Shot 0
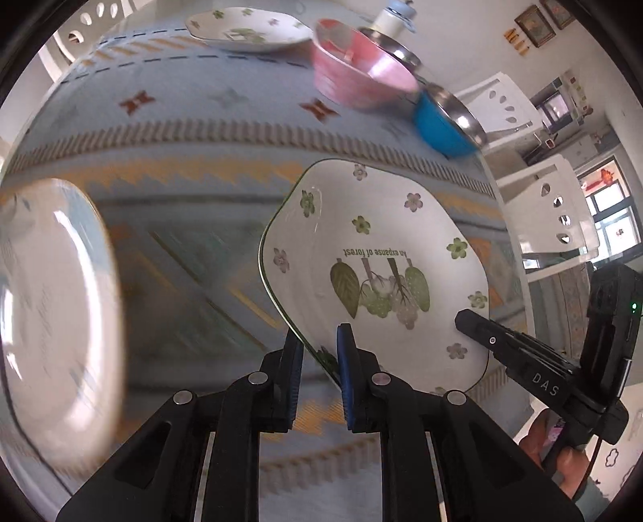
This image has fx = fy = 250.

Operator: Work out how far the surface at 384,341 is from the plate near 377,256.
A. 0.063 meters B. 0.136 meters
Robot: A.
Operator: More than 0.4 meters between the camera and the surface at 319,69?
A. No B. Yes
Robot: A.
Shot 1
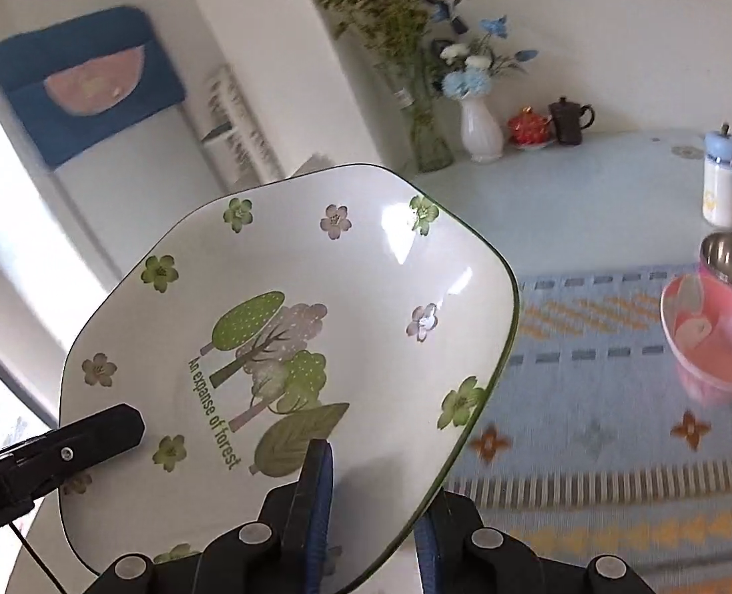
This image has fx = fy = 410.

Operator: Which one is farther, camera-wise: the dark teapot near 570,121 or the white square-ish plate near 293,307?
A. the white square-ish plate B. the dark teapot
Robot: B.
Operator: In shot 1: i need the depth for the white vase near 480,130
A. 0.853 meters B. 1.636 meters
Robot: A.
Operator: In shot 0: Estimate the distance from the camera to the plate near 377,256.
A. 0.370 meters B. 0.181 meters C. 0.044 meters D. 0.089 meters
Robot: B.
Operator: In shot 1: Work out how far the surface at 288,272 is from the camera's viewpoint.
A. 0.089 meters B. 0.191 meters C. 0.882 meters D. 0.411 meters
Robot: B.
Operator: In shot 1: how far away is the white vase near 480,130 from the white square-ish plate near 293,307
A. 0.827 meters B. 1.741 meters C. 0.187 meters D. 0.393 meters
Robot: A.
